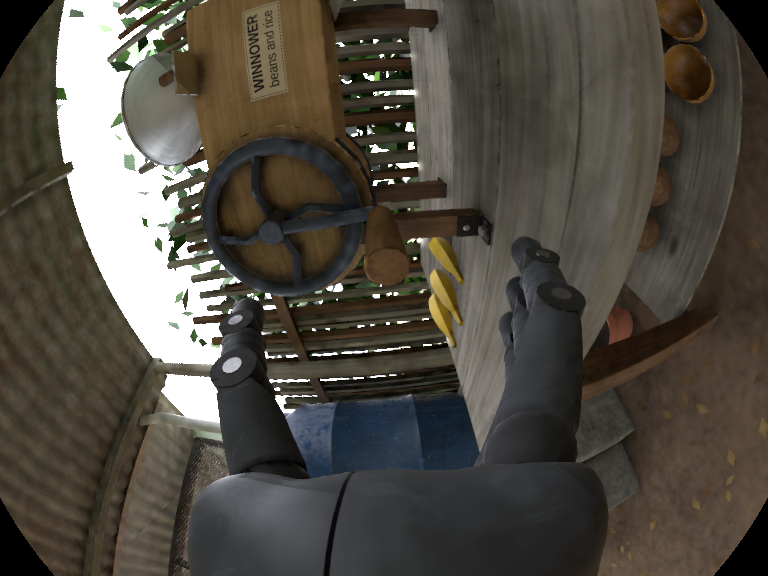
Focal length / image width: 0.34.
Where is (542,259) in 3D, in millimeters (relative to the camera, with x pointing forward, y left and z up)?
(92, -64, 11)

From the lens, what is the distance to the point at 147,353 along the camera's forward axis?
108.9cm

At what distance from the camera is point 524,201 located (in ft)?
0.598

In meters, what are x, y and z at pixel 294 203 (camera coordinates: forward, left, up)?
(0.262, 0.096, 0.090)

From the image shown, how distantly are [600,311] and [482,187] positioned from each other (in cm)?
18.3

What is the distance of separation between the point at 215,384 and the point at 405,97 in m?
0.786

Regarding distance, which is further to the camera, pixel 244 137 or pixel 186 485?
pixel 186 485

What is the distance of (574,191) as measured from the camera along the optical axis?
121 mm

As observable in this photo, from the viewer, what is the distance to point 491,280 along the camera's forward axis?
27.3 cm

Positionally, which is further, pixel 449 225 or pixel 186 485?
pixel 186 485

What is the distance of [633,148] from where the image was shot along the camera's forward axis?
0.233 ft

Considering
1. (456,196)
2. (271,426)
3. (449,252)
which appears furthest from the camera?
(449,252)

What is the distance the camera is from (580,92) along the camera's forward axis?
87 mm

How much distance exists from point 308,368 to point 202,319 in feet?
1.850

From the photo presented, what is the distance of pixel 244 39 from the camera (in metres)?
0.149

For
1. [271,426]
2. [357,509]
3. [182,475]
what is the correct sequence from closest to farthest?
[357,509], [271,426], [182,475]

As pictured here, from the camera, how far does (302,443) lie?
78.7 centimetres

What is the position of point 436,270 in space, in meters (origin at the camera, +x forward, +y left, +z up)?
(0.489, -0.099, 0.033)

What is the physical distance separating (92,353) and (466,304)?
1.567m

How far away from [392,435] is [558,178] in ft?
2.889

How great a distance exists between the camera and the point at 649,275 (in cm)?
44.1

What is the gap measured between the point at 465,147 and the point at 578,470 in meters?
0.335

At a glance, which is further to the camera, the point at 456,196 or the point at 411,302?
the point at 411,302
